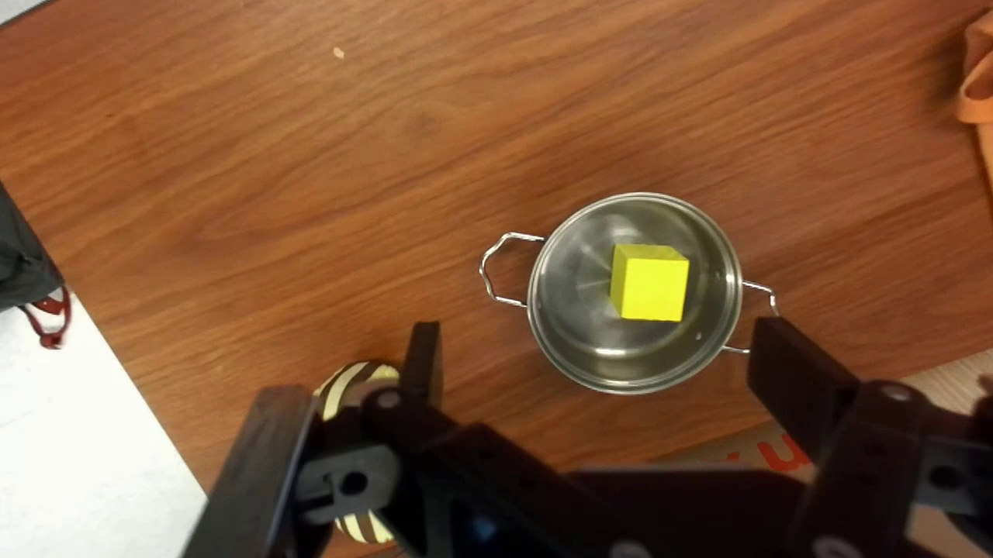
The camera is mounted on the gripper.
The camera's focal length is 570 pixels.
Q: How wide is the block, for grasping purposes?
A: 1.5 inches.
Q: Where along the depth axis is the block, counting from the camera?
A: 10.8 inches.
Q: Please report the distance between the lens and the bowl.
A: 12.1 inches.
